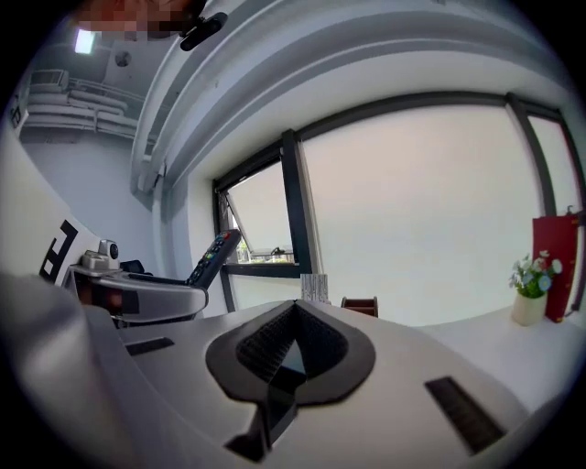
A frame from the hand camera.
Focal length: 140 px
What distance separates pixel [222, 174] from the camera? about 46.5 inches
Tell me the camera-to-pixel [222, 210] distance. about 48.3 inches
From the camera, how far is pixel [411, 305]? about 22.0 inches
